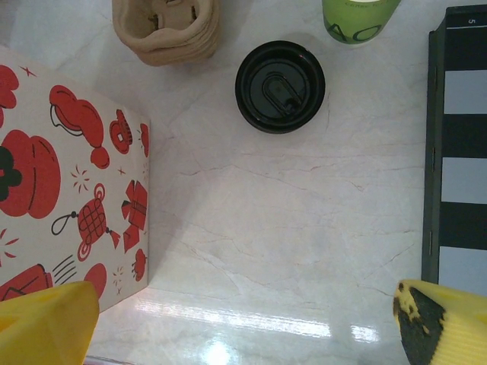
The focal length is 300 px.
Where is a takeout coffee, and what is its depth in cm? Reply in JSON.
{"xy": [280, 85], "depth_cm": 31.7}
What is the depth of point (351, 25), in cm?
27.8
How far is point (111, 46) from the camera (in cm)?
39.9
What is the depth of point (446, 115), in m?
0.268
